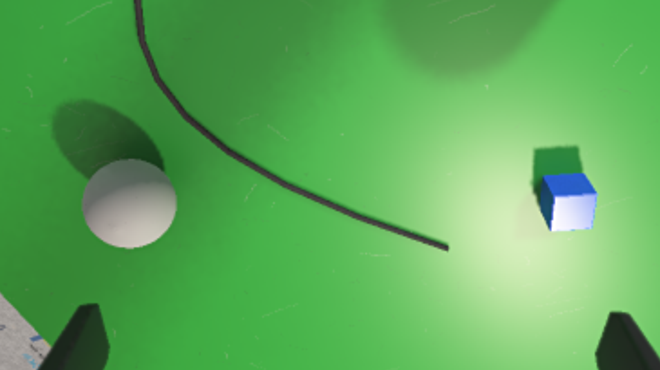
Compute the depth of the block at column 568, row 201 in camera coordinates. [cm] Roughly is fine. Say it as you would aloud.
thirty-eight centimetres

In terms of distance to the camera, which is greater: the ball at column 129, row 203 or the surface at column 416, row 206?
the surface at column 416, row 206

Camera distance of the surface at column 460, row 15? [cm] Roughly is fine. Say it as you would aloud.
thirty-five centimetres

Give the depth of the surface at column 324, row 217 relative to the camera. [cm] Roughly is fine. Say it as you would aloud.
forty-three centimetres

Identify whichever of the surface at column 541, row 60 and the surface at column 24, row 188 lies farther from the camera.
the surface at column 24, row 188

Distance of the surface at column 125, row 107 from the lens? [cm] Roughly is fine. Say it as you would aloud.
thirty-nine centimetres

